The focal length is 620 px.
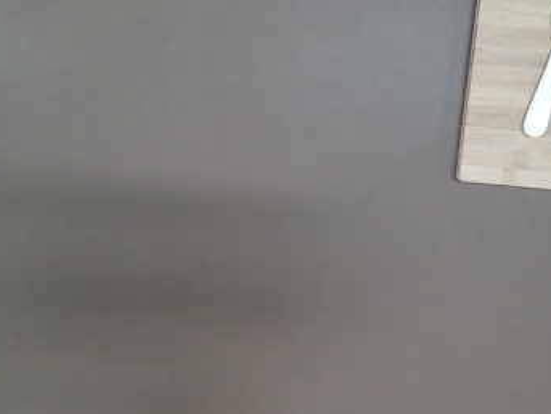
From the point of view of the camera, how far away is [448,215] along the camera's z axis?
62.1cm

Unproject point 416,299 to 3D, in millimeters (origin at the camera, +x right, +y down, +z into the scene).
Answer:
(148, 96, 635)

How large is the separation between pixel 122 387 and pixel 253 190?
0.26m

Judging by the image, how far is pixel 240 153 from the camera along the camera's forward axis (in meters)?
0.63

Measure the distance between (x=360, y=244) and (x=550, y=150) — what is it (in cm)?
20.7

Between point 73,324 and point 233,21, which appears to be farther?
point 73,324

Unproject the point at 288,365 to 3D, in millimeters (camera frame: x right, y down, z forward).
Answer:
(14, 170, 658)

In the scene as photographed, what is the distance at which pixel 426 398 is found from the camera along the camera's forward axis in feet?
2.13

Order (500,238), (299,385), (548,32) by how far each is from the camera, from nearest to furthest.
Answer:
(548,32) → (500,238) → (299,385)

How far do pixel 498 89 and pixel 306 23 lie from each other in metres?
0.20

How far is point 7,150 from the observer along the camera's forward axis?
2.136 ft

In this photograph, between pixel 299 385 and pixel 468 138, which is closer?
pixel 468 138

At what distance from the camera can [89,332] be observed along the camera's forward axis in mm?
672

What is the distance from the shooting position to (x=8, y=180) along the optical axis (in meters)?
0.66

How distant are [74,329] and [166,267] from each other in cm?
12.4

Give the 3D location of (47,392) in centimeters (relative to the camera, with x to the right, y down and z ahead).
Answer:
(-24.9, 20.4, 68.6)

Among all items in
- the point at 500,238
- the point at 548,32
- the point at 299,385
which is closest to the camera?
the point at 548,32

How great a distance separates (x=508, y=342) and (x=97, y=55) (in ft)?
1.67

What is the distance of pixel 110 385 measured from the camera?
67.8cm

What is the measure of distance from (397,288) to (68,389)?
0.37 metres

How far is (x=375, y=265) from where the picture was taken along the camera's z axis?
2.082 ft

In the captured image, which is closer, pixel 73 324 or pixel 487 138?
pixel 487 138

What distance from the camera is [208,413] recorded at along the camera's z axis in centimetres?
67.4
